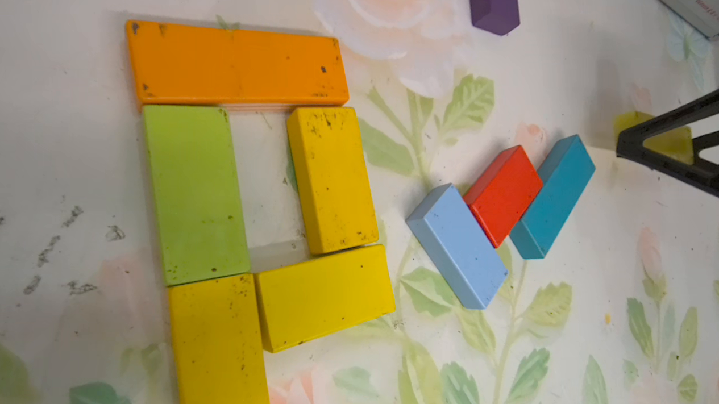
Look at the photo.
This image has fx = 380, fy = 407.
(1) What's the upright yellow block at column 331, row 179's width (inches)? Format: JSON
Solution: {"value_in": 1.3}
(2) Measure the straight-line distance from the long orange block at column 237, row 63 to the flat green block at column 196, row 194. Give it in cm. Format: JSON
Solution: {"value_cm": 5.3}
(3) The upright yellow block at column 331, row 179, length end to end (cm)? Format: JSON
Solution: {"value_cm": 5.9}
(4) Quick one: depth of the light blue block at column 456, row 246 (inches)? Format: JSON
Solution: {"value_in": 7.8}
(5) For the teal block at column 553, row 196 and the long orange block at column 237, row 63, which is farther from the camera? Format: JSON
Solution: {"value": "teal block"}
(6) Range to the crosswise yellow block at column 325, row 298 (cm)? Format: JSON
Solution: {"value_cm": 15.9}
